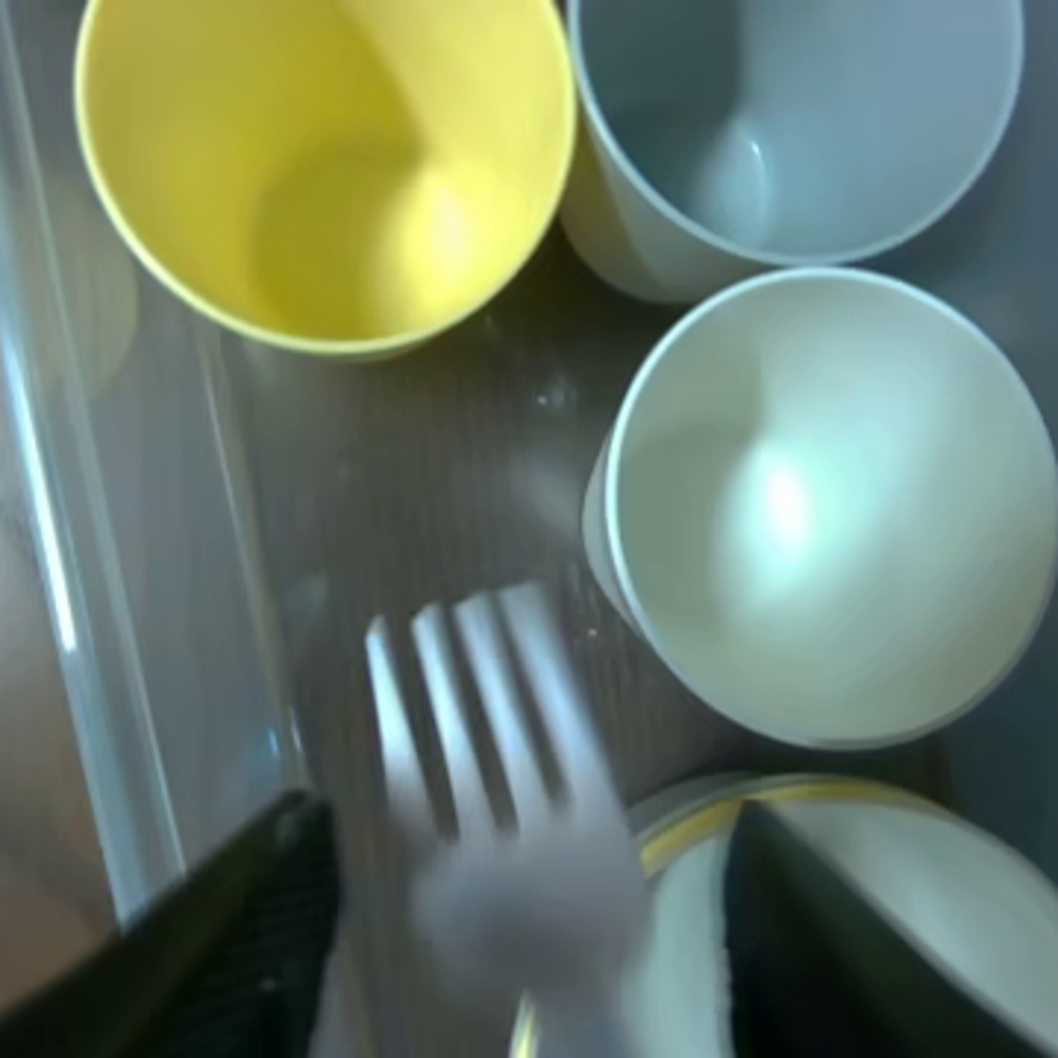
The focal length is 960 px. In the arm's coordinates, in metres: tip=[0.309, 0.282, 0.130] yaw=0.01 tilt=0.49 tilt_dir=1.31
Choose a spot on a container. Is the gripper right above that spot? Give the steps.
Container: pixel (280, 495)
Spot straight below the gripper: (437, 689)
Gap right in the picture ≈ -0.039 m
Gap up in the picture ≈ 0.046 m
Picture right, in the arm's axes = (cos(yaw), sin(yaw)) = (cos(0.01), sin(0.01)) = (1.000, 0.010)
Picture up, in the arm's axes = (-sin(yaw), cos(yaw)) = (-0.010, 1.000)
Move = gap right · picture right + gap up · picture up = -0.039 · (1.000, 0.010) + 0.046 · (-0.010, 1.000) = (-0.039, 0.046) m
Target = tip + move = (0.309, 0.282) + (-0.039, 0.046) = (0.270, 0.328) m
Distance to move = √((-0.039)² + 0.046²) = 0.060 m
Lined up (within 0.02 m)? 0.060 ≥ 0.02, so no
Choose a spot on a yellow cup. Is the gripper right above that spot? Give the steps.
Yellow cup: pixel (327, 136)
Spot straight below the gripper: (437, 689)
Gap right in the picture ≈ -0.027 m
Gap up in the picture ≈ 0.125 m
Picture right, in the arm's axes = (cos(yaw), sin(yaw)) = (cos(0.01), sin(0.01)) = (1.000, 0.010)
Picture up, in the arm's axes = (-sin(yaw), cos(yaw)) = (-0.010, 1.000)
Move = gap right · picture right + gap up · picture up = -0.027 · (1.000, 0.010) + 0.125 · (-0.010, 1.000) = (-0.028, 0.125) m
Target = tip + move = (0.309, 0.282) + (-0.028, 0.125) = (0.281, 0.407) m
Distance to move = √((-0.028)² + 0.125²) = 0.128 m
Lined up (within 0.02 m)? 0.128 ≥ 0.02, so no
